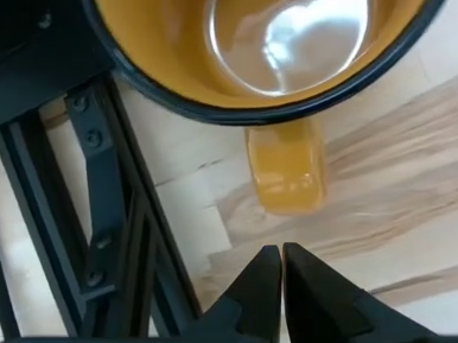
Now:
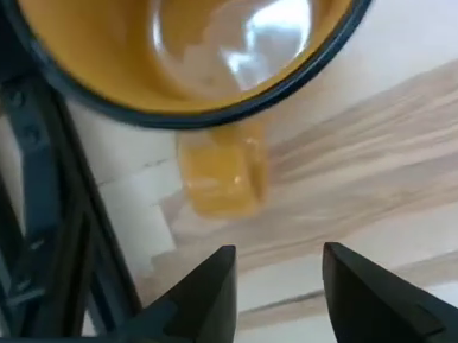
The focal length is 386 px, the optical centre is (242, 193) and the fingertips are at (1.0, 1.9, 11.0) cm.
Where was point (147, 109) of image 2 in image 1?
[217, 106]
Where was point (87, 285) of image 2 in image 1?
[150, 284]
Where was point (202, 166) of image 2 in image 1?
[267, 163]
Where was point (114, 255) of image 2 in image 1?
[172, 254]
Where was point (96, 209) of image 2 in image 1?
[155, 209]
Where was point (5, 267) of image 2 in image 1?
[71, 267]
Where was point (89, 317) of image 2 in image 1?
[152, 317]
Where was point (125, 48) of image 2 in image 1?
[181, 46]
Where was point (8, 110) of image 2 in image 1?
[72, 116]
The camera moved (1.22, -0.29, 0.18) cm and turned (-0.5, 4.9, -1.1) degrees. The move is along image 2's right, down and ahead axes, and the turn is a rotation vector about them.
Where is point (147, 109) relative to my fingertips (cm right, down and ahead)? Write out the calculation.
Same point in image 1: (217, 106)
Lens distortion: small
Without the rotation = (217, 106) rotated by (0.5, -4.9, 1.1) degrees = (185, 101)
Disparity in x = 185 - 147 = 38 px
Pixels from centre = 185 - 242 = -57 px
Depth = (focal length * move right - pixels from centre * move ahead) / disparity = (386 * 1.22 - (-57) * 0.18) / 38 = (470.92 - (-10.26)) / 38 = 481.18 / 38 = 12.7 cm
Right of the camera = (x - centre x) * depth / focal length = (147 - 242) * 12.7 / 386 = -3.1 cm
Down from the camera = (y - centre y) * depth / focal length = (109 - 193) * 12.7 / 386 = -2.8 cm
Offset = (right, down, depth) - fingertips = (-3.1, -2.8, 12.7) - (1.0, 1.9, 11.0) = (-4.1, -4.7, 1.7) cm
Would closing now pinch that exact spot? no
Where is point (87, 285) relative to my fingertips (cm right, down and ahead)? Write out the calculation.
Same point in image 1: (150, 284)
Lens distortion: small
Without the rotation = (150, 284) rotated by (0.5, -4.9, 1.1) degrees = (113, 281)
Disparity in x = 113 - 87 = 26 px
Pixels from centre = 113 - 242 = -129 px
Depth = (focal length * move right - pixels from centre * move ahead) / disparity = (386 * 1.22 - (-129) * 0.18) / 26 = (470.92 - (-23.22)) / 26 = 494.14 / 26 = 19.0 cm
Right of the camera = (x - centre x) * depth / focal length = (87 - 242) * 19.0 / 386 = -7.6 cm
Down from the camera = (y - centre y) * depth / focal length = (285 - 193) * 19.0 / 386 = 4.5 cm
Offset = (right, down, depth) - fingertips = (-7.6, 4.5, 19.0) - (1.0, 1.9, 11.0) = (-8.6, 2.6, 8.0) cm
Would closing now pinch that exact spot? no
